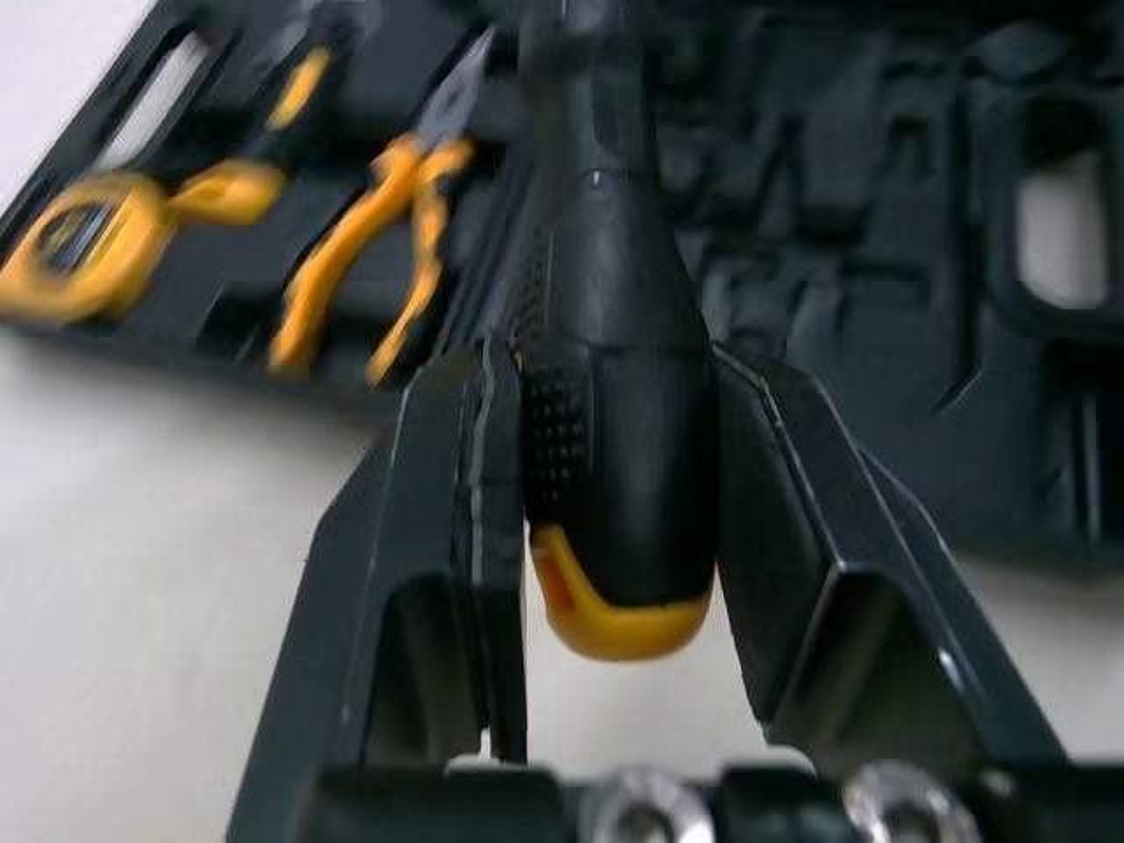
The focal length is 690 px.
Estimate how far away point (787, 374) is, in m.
0.077
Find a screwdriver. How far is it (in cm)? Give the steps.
Position in the image: (610, 332)
Edges: (513, 334), (700, 321)
Size in pixels = √((700 - 513)² + (334 - 321)²) = 187 px
Physical size ≈ 2.4 cm
Depth = focal length × physical size / size in pixels = 690 × 2.4 / 187 = 8.9 cm
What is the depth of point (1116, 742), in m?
0.162
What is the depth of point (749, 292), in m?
0.199
